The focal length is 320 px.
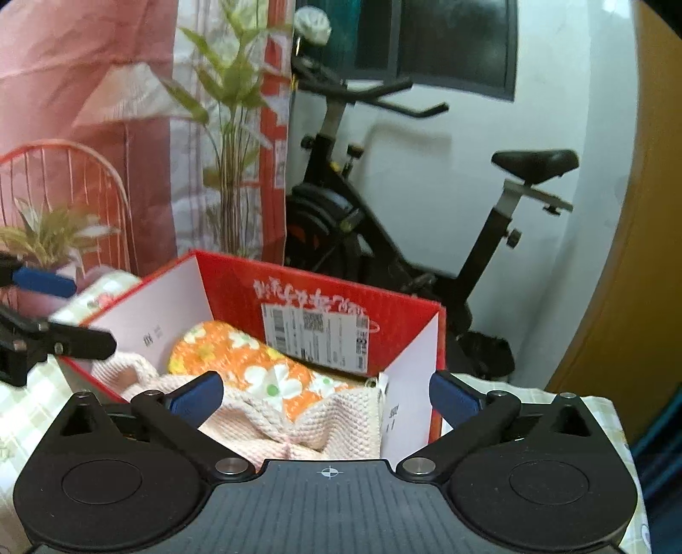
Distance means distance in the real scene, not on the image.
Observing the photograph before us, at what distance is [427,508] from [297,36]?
1.55m

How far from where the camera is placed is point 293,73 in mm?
781

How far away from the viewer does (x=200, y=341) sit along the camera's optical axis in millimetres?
280

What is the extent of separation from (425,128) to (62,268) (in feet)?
3.80

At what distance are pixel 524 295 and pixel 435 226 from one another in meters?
0.43

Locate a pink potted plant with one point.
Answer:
[46, 243]

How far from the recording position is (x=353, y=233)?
3.296ft

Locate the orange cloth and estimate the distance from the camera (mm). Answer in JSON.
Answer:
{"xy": [239, 358], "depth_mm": 282}

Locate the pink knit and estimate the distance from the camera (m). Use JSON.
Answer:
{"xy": [323, 421], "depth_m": 0.205}

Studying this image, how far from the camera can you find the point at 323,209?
3.295 ft

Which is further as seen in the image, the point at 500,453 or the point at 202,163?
the point at 202,163

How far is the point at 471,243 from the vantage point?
106.7 centimetres

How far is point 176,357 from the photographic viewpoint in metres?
0.26

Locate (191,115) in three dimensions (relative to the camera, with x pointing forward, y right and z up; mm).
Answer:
(583, -304, 408)

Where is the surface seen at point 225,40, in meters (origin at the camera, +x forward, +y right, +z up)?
(0.547, -0.241, 0.613)

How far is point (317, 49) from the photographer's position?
3.647 feet

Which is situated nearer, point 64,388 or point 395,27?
point 64,388

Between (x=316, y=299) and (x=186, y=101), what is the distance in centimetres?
56.7

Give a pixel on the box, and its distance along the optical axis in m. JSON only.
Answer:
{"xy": [383, 323], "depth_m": 0.334}

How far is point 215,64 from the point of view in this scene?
0.56 m

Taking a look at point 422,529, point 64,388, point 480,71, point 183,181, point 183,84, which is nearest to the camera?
point 422,529
